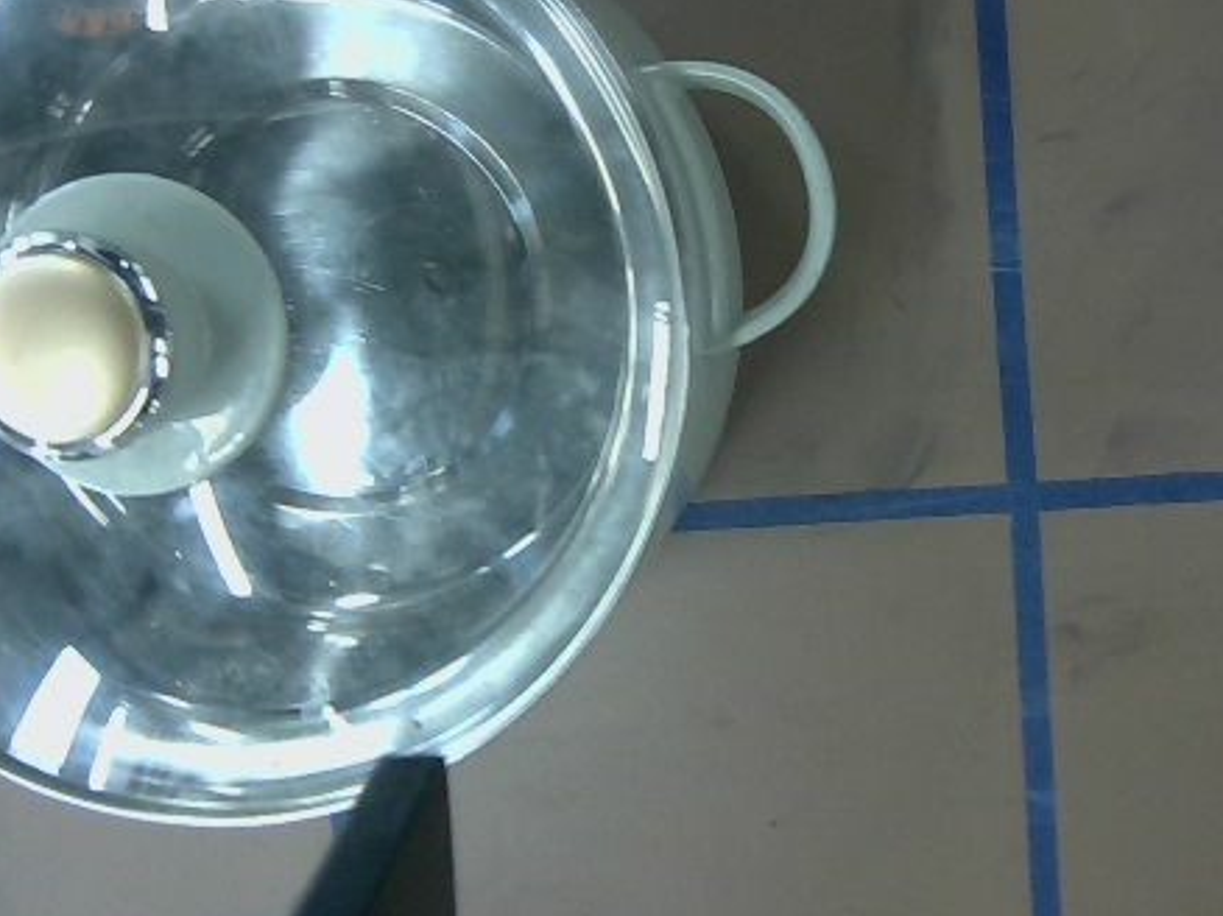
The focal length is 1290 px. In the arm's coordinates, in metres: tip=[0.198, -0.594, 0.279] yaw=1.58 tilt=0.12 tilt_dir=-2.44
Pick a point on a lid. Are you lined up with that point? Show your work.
Lid: pixel (263, 328)
Going straight down, the gripper lands at: (841, 469)
Error right in the picture: about -0.121 m
Error up in the picture: about 0.054 m
Picture right, in the arm's axes = (cos(yaw), sin(yaw)) = (cos(1.58), sin(1.58)) = (-0.009, 1.000)
Picture up, in the arm's axes = (-sin(yaw), cos(yaw)) = (-1.000, -0.009)
Move = error right * picture right + error up * picture up = -0.121 * (-0.009, 1.000) + 0.054 * (-1.000, -0.009) = (-0.053, -0.121) m
New position = tip + move = (0.198, -0.594) + (-0.053, -0.121) = (0.145, -0.715) m
Length of the move = sqrt((-0.053)^2 + (-0.121)^2) = 0.132 m
Lined up (within 0.02 m)? 0.132 >= 0.02, so no
